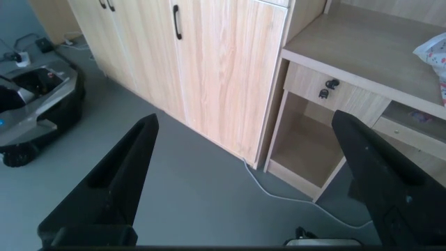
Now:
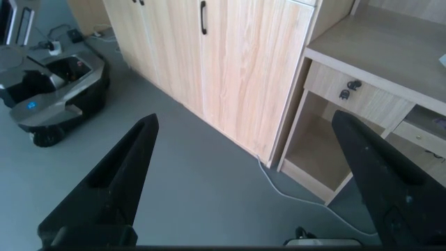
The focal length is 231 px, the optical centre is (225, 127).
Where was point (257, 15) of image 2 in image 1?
[231, 18]
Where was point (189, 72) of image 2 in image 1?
[167, 78]
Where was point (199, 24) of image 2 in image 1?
[173, 29]
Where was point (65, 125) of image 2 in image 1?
[39, 141]
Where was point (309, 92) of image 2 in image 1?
[289, 93]
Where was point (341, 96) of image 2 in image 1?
[321, 95]
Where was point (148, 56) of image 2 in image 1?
[124, 64]
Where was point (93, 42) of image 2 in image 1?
[65, 51]
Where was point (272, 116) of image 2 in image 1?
[255, 118]
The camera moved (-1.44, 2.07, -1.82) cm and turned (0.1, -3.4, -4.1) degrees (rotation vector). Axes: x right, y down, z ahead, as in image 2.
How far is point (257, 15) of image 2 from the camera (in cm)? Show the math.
Same point in image 1: (231, 18)
Lens distortion: small
With the camera's turn undone = (231, 18) rotated by (-0.1, 3.4, 4.1) degrees = (253, 19)
Shift in x = 253 - 257 = -4 px, too small to triangulate
Estimated depth ≈ 70.7 cm
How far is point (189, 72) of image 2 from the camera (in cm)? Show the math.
Same point in image 1: (167, 78)
Lens distortion: small
With the camera's turn undone = (167, 78) rotated by (-0.1, 3.4, 4.1) degrees = (185, 76)
Shift in x = 185 - 189 = -4 px, too small to triangulate
Estimated depth ≈ 109.4 cm
